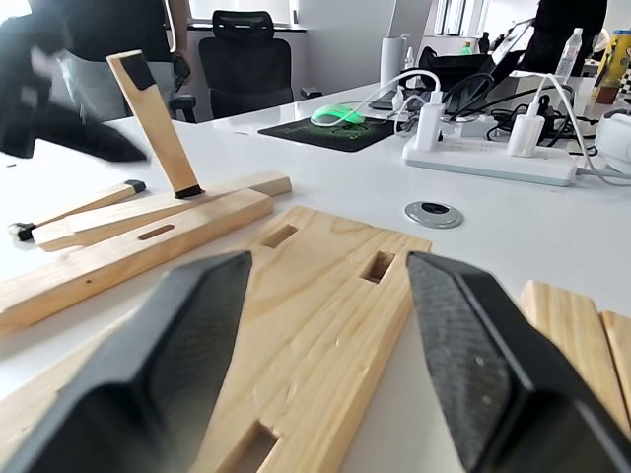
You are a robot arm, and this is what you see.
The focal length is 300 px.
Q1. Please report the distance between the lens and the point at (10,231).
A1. Its depth is about 0.272 metres.

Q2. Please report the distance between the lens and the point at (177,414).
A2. Its depth is about 0.063 metres.

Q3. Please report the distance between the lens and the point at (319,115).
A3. Its depth is about 0.671 metres.

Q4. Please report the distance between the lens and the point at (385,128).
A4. Its depth is about 0.657 metres.

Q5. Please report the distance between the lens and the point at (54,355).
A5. Its depth is about 0.174 metres.

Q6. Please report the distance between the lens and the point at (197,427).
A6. Its depth is about 0.071 metres.

